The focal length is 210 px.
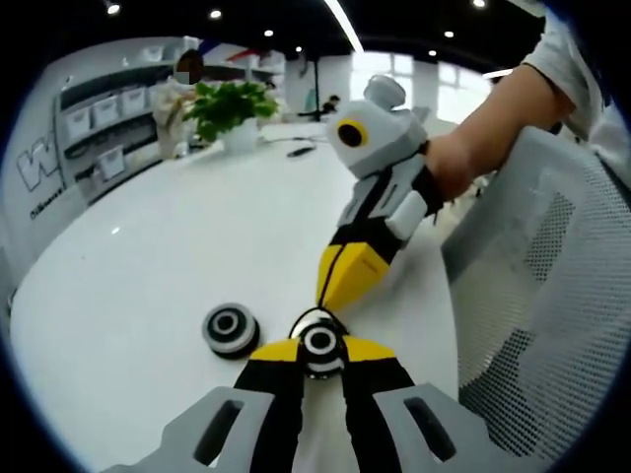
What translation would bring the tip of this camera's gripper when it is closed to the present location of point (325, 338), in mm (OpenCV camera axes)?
(1, 3, 10)

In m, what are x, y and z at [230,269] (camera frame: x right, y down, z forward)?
(-0.094, 0.028, 0.205)

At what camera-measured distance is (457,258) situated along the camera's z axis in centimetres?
21.4

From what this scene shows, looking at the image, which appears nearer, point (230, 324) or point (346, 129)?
point (230, 324)

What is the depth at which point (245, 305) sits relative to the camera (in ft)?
0.55

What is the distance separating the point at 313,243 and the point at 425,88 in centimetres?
515.0

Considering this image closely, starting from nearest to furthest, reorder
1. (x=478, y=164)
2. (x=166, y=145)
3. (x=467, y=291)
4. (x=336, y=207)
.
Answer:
(x=478, y=164), (x=467, y=291), (x=336, y=207), (x=166, y=145)

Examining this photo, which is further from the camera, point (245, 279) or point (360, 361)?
point (245, 279)

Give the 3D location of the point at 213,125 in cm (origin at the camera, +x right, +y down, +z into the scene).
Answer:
(-37.3, -41.2, 58.6)

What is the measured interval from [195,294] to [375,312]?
0.17 m

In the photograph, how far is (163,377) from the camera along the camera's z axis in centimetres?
10.3

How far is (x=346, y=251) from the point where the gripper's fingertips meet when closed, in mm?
59

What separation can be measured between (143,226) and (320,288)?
373 millimetres

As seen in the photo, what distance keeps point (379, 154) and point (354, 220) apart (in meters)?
0.06

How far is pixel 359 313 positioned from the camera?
0.16 metres

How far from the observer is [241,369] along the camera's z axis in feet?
0.40

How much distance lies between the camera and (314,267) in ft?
0.68

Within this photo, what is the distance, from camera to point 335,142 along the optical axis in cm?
17.2

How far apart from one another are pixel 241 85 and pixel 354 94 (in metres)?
4.34

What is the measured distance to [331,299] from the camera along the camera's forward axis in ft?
0.42

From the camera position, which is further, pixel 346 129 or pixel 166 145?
pixel 166 145

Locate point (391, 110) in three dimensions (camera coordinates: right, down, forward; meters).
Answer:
(0.059, -0.108, 0.140)

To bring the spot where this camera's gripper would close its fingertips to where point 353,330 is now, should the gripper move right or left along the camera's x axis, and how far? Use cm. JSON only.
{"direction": "right", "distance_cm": 2.2}

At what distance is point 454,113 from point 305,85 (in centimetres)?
337.9

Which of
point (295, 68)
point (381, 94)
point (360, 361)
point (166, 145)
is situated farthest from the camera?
point (295, 68)

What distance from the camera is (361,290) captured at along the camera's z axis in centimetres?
13.2

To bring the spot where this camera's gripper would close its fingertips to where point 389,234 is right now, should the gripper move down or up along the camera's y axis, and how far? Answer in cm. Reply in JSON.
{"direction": "up", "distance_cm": 6.4}
